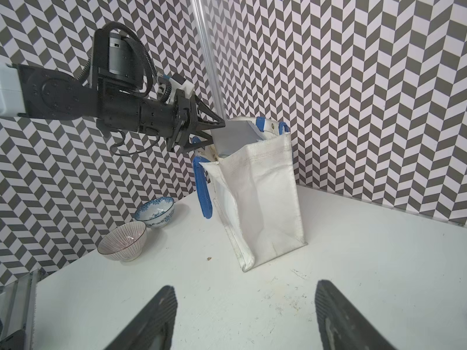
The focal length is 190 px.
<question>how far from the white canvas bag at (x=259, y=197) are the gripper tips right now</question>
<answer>27.3 cm</answer>
